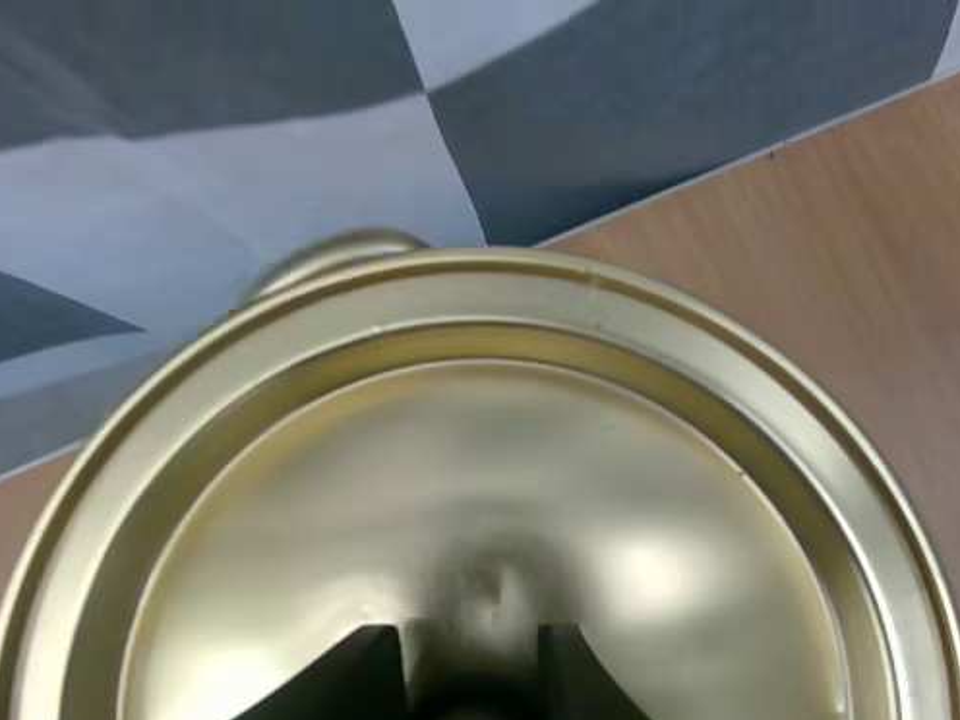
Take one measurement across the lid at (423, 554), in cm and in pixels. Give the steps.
Actual size ≈ 16.9 cm
Opposite edges: (46, 514), (950, 611)
Size in the image = √((950 − 46)² + (611 − 514)²) = 909 px
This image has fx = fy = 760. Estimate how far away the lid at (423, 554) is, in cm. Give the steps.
Depth = focal length × actual size / size in the image = 760 × 16.9 / 909 = 14.1 cm
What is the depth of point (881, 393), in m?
0.243
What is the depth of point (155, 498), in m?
0.146
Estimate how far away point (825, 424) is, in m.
0.144
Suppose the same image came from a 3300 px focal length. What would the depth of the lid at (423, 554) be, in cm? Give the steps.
Depth = focal length × actual size / size in the image = 3300 × 16.9 / 909 = 61.4 cm
